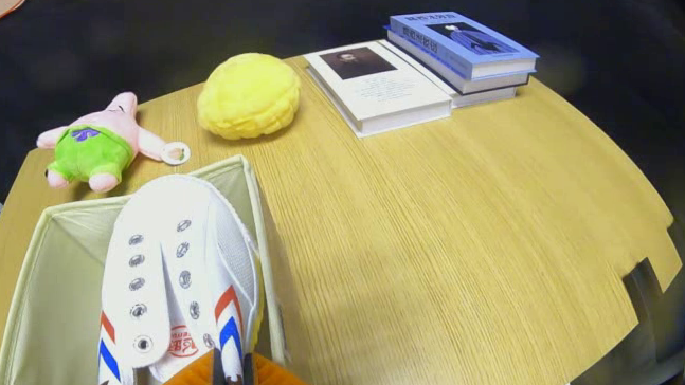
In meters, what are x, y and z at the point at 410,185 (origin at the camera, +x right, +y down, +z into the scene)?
(0.085, -0.010, 0.424)

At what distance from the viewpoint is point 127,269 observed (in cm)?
13.1

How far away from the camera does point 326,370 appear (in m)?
0.264

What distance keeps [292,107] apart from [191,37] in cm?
38.8

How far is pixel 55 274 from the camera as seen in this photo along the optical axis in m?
0.197

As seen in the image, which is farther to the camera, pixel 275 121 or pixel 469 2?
pixel 469 2

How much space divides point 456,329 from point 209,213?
25.8cm

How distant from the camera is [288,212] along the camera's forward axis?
40.1cm

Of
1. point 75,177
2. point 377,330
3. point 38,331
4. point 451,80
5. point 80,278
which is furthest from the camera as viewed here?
point 451,80

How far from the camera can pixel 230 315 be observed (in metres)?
0.125

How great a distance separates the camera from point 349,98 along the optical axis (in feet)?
1.663

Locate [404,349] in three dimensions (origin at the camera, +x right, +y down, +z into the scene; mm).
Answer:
(65, 155, 278)

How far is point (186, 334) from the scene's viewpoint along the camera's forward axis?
0.405ft

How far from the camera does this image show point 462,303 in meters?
0.309

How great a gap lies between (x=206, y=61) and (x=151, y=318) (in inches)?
29.18

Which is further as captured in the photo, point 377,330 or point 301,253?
point 301,253

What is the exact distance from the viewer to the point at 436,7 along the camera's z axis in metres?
0.764

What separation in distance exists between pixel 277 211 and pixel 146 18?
0.579 meters

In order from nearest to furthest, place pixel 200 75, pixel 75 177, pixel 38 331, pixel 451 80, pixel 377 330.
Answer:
pixel 38 331 → pixel 377 330 → pixel 75 177 → pixel 451 80 → pixel 200 75

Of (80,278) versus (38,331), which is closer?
(38,331)

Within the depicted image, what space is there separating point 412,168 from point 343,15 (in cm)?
51.6

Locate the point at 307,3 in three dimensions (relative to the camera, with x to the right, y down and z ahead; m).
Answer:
(-0.042, -0.483, 0.672)

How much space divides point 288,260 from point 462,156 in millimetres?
285
